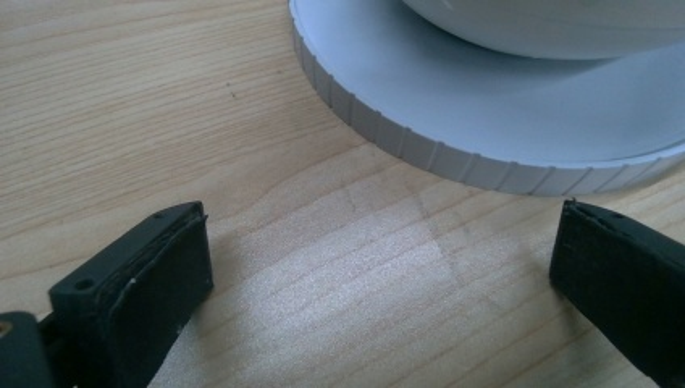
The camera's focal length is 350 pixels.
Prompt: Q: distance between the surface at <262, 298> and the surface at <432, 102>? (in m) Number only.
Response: 0.101

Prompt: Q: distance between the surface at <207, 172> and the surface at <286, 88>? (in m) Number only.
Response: 0.055

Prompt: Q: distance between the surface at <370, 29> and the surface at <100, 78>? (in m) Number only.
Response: 0.132

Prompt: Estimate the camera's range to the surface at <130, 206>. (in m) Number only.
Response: 0.139

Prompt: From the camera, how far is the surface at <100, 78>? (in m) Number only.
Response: 0.169

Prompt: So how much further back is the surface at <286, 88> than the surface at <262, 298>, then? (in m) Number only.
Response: 0.043

